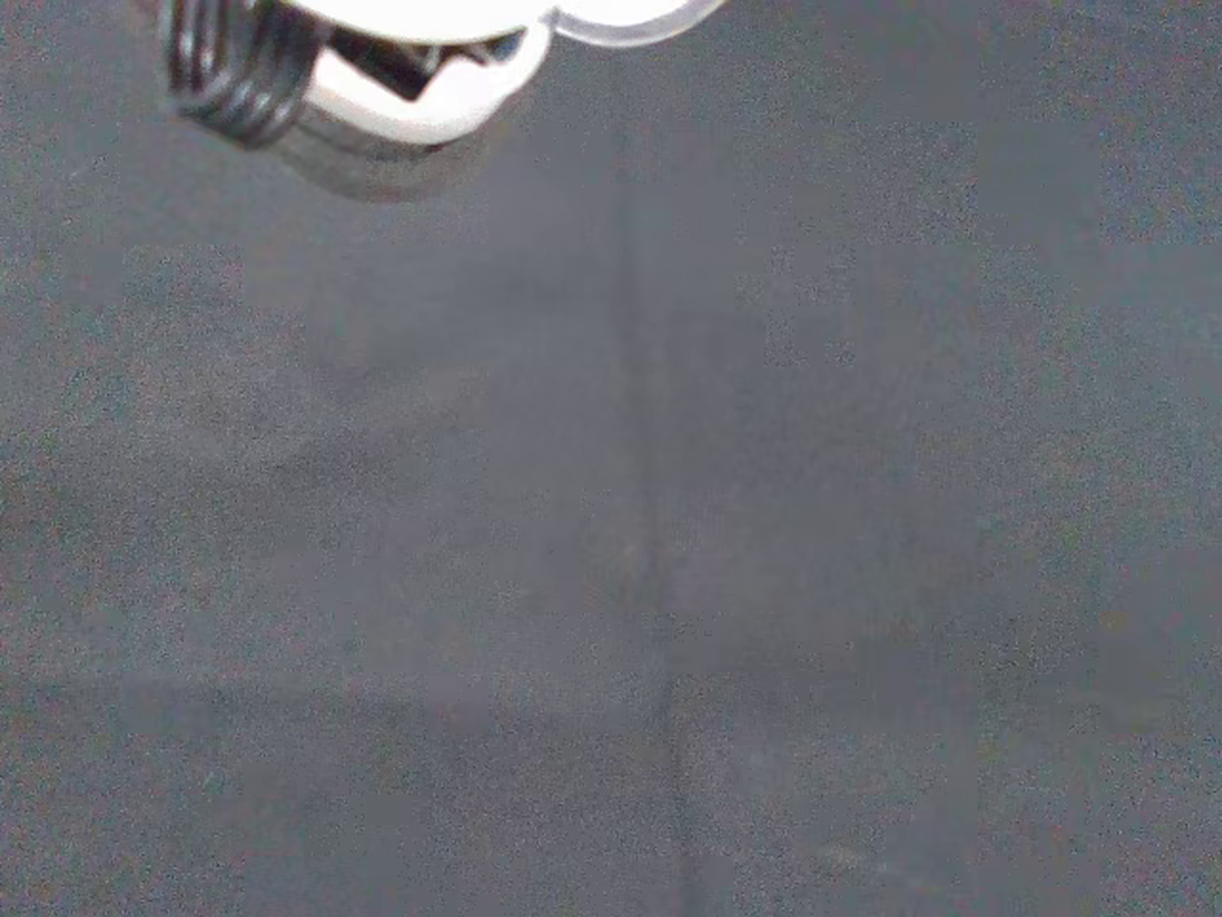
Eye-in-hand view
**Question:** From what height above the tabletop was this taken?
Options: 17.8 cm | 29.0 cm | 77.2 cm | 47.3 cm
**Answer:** 29.0 cm

